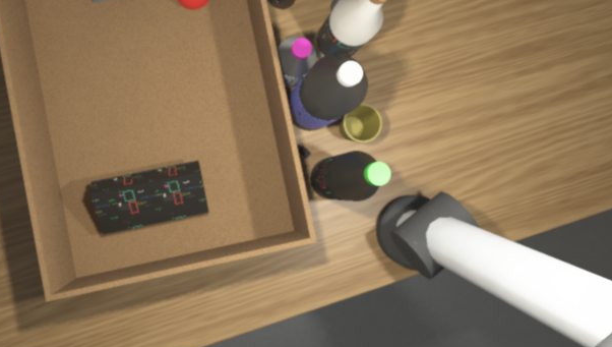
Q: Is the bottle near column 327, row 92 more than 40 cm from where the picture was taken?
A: yes
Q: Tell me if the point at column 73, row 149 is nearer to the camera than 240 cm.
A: yes
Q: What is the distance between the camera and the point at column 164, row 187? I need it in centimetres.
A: 94.9 cm
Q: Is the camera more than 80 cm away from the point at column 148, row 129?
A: yes
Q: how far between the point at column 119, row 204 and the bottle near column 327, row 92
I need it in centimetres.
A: 39.7 cm
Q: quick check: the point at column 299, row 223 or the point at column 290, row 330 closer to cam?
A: the point at column 299, row 223
